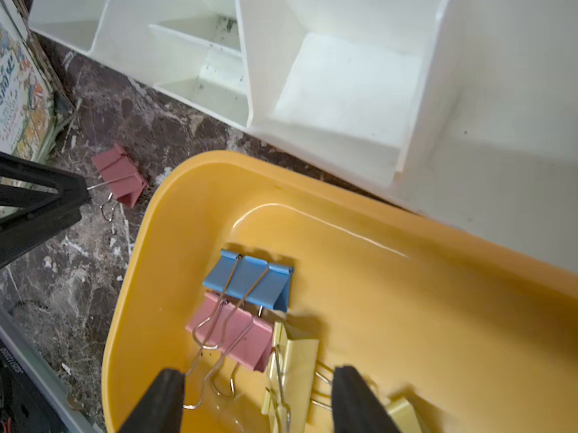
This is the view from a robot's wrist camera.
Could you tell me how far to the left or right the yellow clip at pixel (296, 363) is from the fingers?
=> Right by 2.2 centimetres.
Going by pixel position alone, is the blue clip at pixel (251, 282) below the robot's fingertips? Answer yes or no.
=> No.
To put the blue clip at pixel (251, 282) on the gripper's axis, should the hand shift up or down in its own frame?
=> Down.
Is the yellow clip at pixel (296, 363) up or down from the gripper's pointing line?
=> Down.
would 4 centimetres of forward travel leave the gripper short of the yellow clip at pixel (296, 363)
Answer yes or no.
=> Yes.
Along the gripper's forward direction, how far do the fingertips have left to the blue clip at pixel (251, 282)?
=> 9.4 centimetres.
